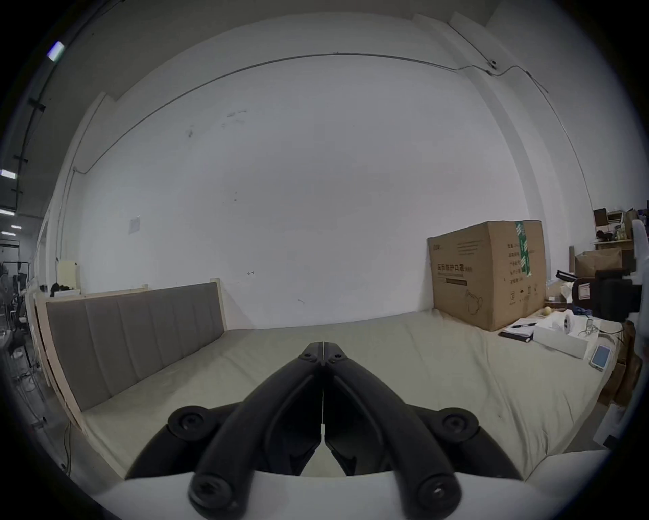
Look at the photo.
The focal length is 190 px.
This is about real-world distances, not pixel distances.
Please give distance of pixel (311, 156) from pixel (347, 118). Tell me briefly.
My estimate is 47 centimetres.

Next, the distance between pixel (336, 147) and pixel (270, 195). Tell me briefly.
They're about 61 centimetres apart.

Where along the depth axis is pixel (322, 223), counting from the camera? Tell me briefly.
Its depth is about 126 centimetres.

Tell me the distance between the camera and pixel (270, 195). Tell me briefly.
Its depth is about 127 centimetres.

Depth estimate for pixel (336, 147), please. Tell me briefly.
It's 127 centimetres away.

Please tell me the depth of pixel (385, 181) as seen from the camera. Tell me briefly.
Around 125 centimetres.

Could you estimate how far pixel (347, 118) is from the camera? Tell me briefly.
I'd estimate 127 centimetres.

